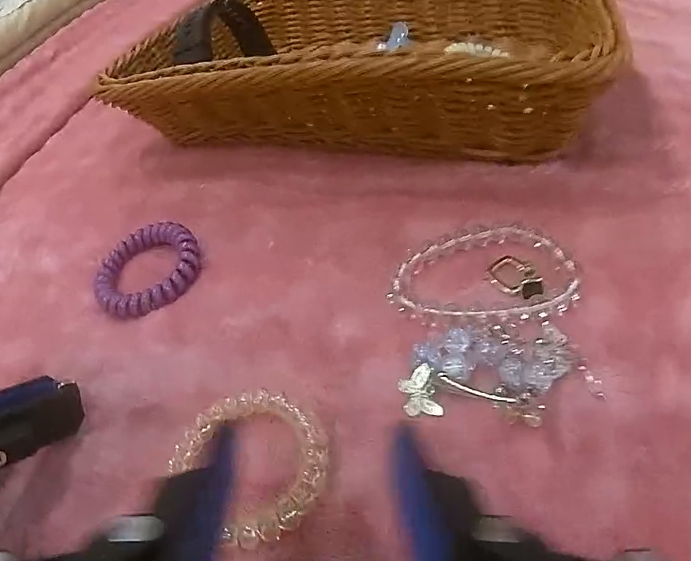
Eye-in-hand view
* **lens-to-pixel x=161, y=88 distance:** 21.8 centimetres
* **pixel x=253, y=321 camera range:** 17.7 centimetres
* **pixel x=465, y=339 or pixel x=580, y=46 farther away:** pixel x=580, y=46
* **distance from pixel x=161, y=88 to pixel x=383, y=390:** 17.9 centimetres
* **straight-line distance pixel x=45, y=540 to pixel x=299, y=83:** 19.9 centimetres
* **distance from camera to pixel x=45, y=540:** 12.7 centimetres
